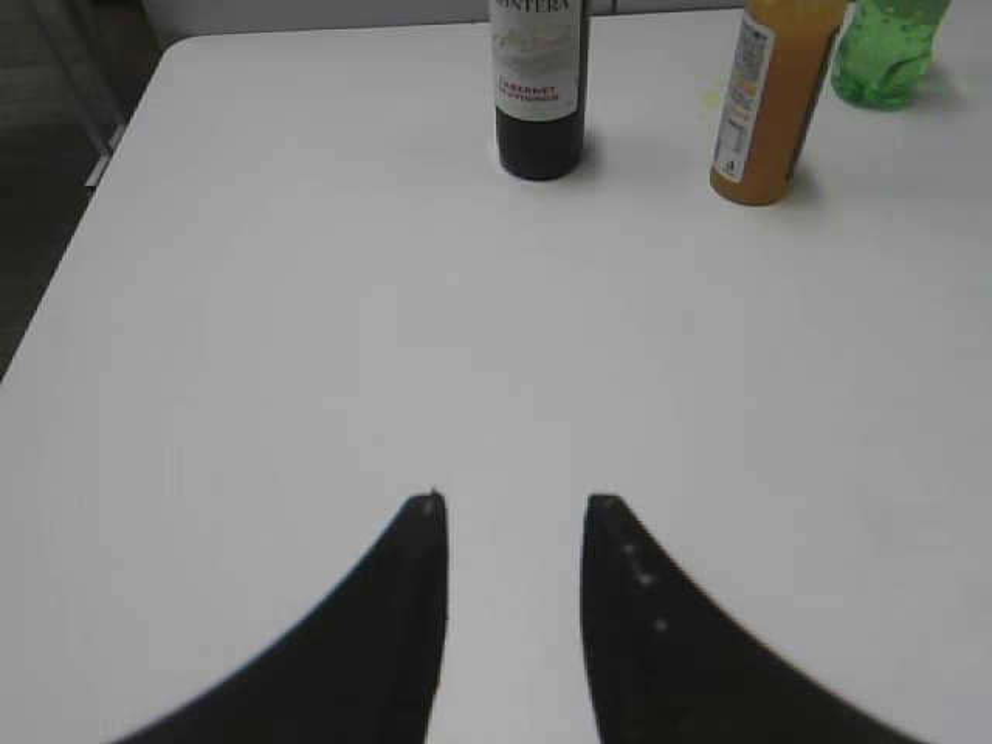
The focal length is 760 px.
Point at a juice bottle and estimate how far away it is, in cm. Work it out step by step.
Pixel: (786, 34)
Edges: (729, 85), (813, 107)
Size in pixels = sqrt((813 - 729)^2 + (107 - 85)^2) = 87 px
Physical size: about 4.9 cm
Distance from the camera = focal length * physical size / size in pixels = 760 * 4.9 / 87 = 42.8 cm
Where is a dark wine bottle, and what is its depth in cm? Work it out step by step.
Pixel: (538, 34)
Edges: (495, 89), (585, 89)
Size in pixels = 585 - 495 = 90 px
Physical size: about 5.6 cm
Distance from the camera = focal length * physical size / size in pixels = 760 * 5.6 / 90 = 47.3 cm
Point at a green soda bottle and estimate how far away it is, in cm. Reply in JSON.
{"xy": [887, 47], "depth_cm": 51.3}
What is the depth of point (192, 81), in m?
0.649
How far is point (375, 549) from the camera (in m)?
0.098
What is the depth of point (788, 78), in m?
0.426
